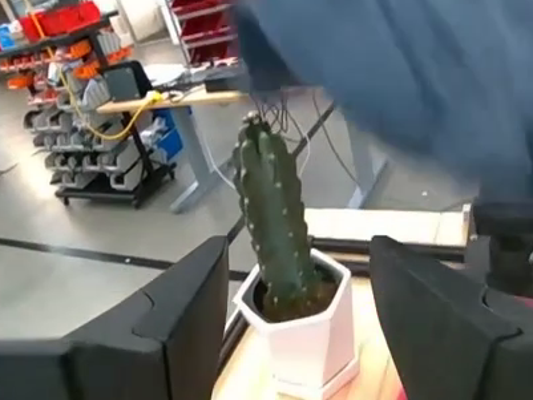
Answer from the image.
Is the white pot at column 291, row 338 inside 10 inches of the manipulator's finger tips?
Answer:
nope
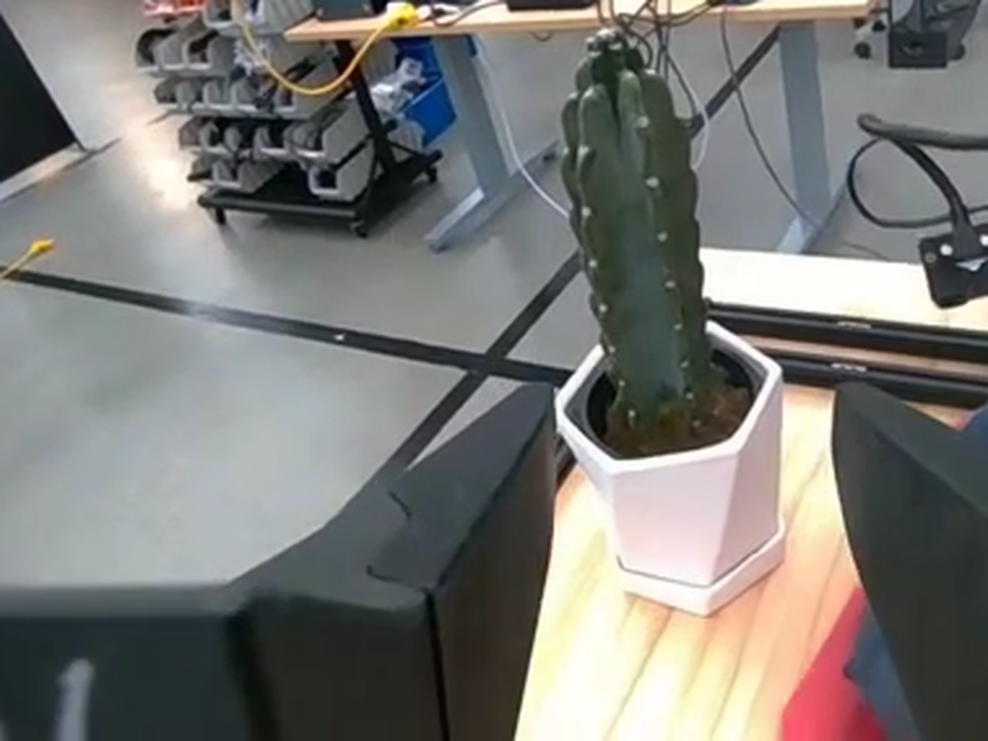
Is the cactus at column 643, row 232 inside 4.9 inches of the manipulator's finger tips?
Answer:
nope
